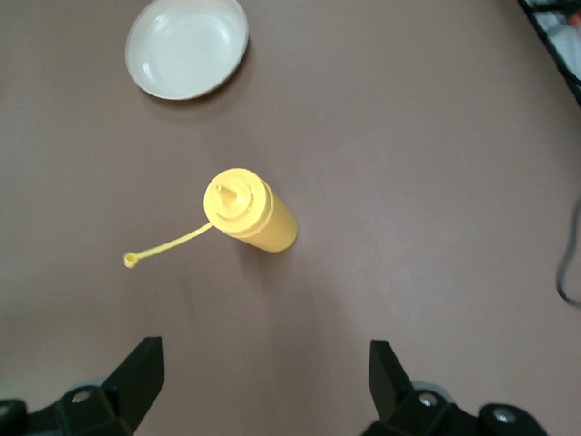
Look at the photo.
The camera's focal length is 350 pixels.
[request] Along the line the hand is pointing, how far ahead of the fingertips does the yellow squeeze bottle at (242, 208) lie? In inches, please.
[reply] approx. 6.1 in
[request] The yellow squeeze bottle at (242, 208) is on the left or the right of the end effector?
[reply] left
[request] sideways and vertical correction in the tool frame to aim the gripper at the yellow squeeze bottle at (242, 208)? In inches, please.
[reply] left by 1.3 in and up by 2.0 in
